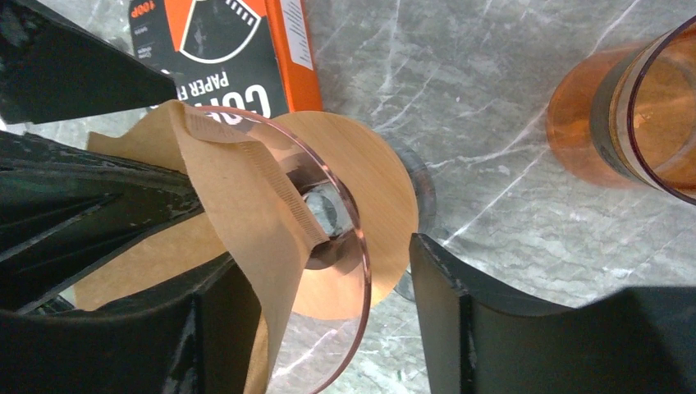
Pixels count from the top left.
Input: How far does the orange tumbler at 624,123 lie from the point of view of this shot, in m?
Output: 0.129 m
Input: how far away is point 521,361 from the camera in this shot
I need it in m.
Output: 0.055 m
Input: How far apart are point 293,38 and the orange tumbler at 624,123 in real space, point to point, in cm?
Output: 21.7 cm
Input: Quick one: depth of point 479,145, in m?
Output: 0.265 m
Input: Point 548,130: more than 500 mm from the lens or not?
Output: no
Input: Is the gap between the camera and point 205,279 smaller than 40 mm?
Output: no
